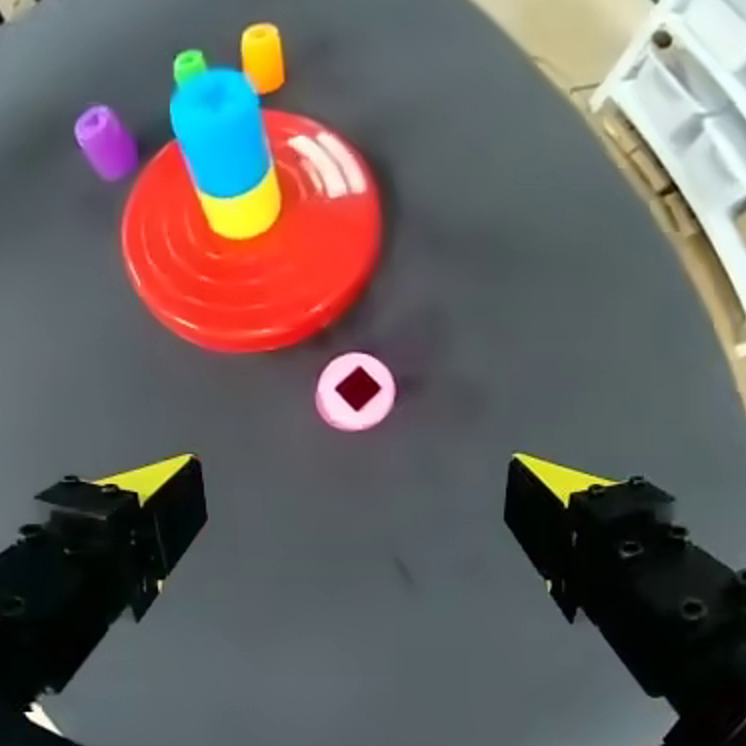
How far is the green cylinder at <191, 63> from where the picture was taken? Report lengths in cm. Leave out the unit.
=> 24.7
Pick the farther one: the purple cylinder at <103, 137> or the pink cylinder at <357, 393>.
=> purple cylinder
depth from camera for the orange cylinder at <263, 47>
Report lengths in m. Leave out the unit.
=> 0.261
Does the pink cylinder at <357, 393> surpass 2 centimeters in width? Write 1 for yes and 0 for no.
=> 1
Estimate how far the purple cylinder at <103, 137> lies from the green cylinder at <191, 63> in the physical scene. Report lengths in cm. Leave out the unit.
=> 8.3
